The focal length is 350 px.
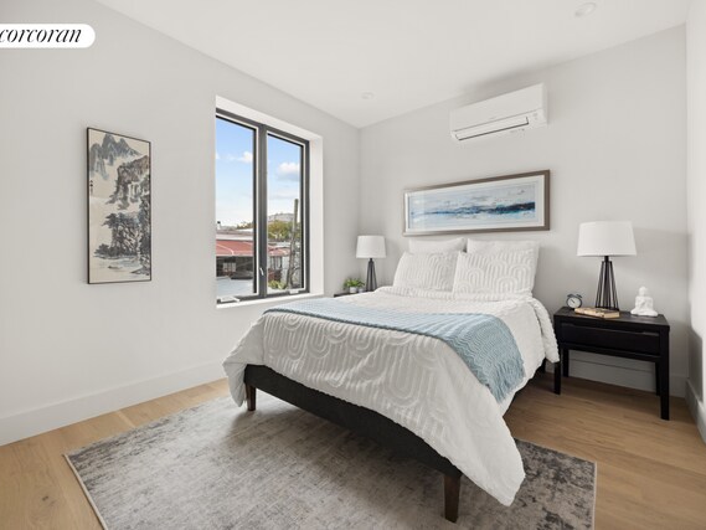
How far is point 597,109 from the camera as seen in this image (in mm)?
2833

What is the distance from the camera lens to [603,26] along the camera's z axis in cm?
251

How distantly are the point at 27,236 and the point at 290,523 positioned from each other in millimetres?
2145

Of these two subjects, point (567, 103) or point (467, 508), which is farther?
point (567, 103)

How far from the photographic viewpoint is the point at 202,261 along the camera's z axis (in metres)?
2.93

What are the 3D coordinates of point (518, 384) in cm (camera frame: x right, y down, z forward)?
(88, 64, 185)

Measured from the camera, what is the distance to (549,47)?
276 centimetres

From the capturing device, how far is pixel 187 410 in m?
2.40

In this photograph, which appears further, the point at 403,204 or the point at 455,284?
the point at 403,204

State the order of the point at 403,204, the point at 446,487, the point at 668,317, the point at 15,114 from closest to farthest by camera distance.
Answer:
the point at 446,487 < the point at 15,114 < the point at 668,317 < the point at 403,204

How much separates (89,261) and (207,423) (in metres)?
1.30

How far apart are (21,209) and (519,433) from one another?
3176mm

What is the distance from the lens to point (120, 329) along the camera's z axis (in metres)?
2.46

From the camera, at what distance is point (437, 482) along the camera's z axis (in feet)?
5.23

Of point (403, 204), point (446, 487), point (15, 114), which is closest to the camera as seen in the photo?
point (446, 487)

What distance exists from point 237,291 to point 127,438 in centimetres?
163

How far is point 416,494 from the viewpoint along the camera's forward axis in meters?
1.52

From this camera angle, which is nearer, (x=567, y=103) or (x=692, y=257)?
(x=692, y=257)

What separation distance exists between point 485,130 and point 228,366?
2971mm

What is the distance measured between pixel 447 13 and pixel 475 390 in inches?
95.6

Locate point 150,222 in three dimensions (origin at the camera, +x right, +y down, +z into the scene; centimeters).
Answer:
(-149, -31, 259)

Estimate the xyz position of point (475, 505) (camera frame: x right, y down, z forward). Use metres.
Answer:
(0.51, 1.00, 1.44)

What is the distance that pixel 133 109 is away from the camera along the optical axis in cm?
250
